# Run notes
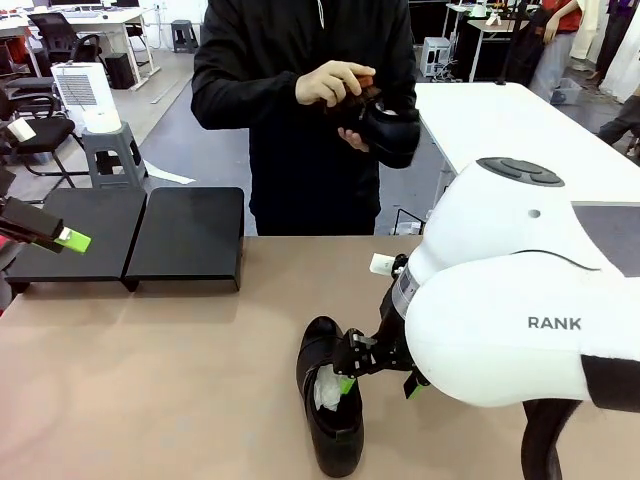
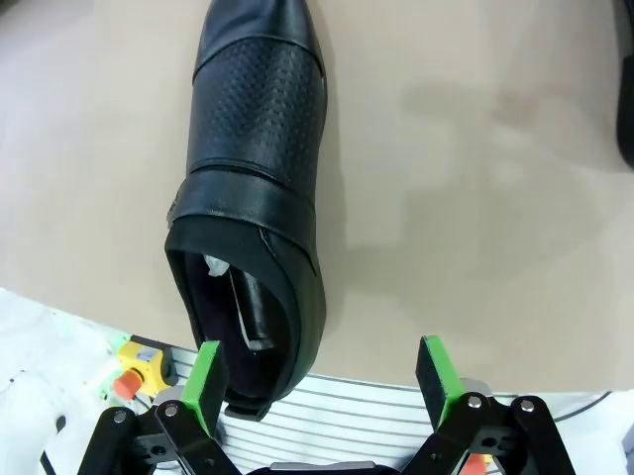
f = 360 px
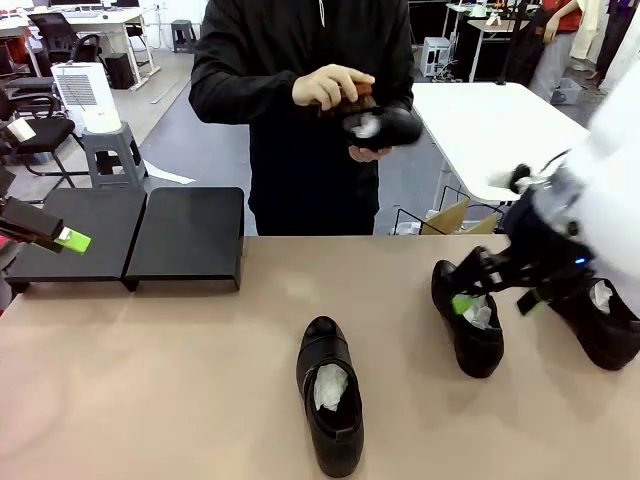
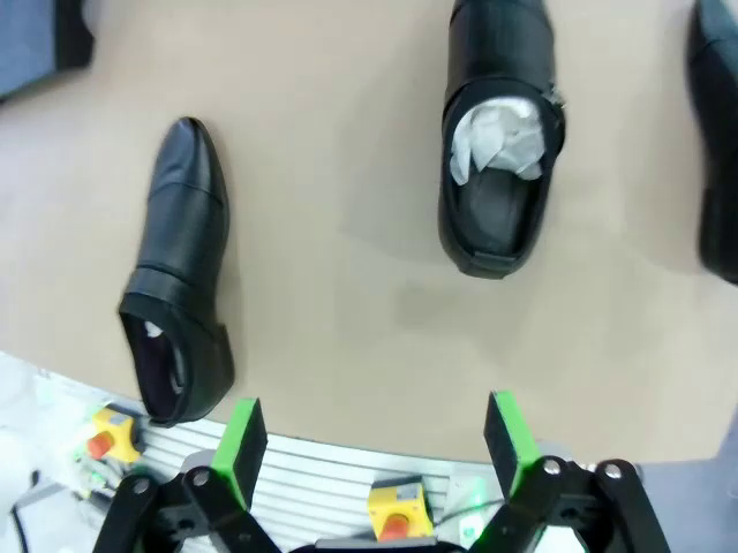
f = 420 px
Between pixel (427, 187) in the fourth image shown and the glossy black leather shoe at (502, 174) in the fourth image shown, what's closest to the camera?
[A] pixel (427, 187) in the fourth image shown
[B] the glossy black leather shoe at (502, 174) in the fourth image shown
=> B
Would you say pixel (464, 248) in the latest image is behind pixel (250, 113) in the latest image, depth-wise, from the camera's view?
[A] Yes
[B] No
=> B
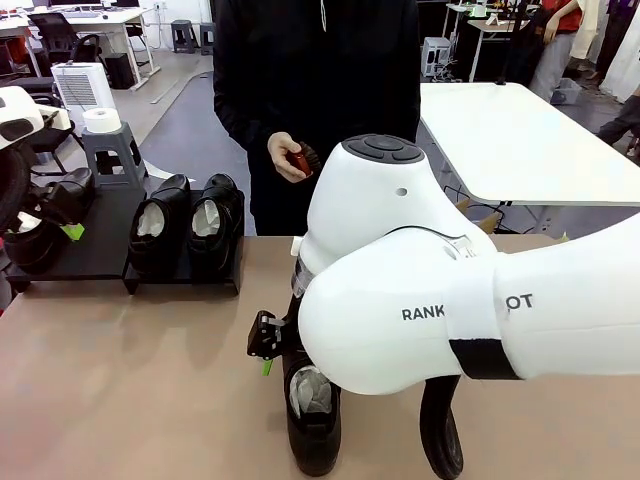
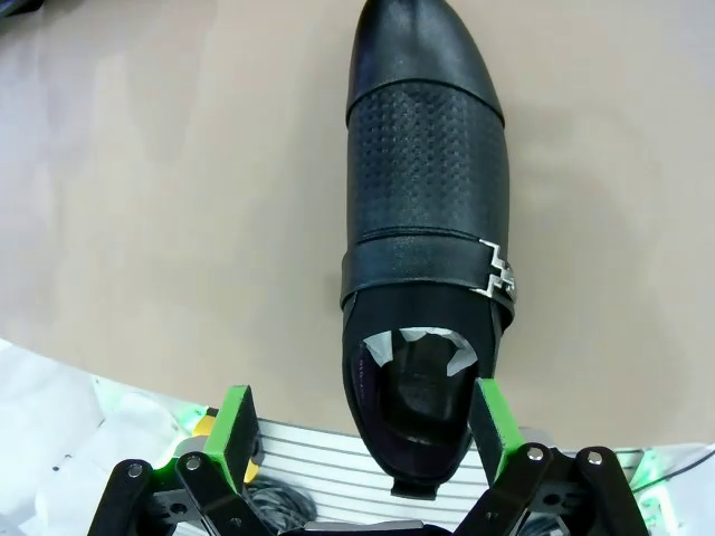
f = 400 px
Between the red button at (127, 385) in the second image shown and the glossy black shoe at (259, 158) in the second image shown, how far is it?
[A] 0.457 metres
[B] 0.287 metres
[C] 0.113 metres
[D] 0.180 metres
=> A
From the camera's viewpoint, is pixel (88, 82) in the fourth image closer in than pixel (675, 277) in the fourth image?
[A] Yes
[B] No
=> B
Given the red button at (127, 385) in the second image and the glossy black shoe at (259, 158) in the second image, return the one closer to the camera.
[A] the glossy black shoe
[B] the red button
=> A
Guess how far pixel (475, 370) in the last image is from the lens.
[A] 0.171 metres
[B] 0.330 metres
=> A
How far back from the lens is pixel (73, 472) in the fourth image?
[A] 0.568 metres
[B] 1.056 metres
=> A
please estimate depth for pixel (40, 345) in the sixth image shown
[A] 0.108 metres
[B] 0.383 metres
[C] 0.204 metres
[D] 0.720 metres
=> B
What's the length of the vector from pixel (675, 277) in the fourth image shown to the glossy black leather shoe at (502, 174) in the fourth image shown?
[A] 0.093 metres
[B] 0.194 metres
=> B
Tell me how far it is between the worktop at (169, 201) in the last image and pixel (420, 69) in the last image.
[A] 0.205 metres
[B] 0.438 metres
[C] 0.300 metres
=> A
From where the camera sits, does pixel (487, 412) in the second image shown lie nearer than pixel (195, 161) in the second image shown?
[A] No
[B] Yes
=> B
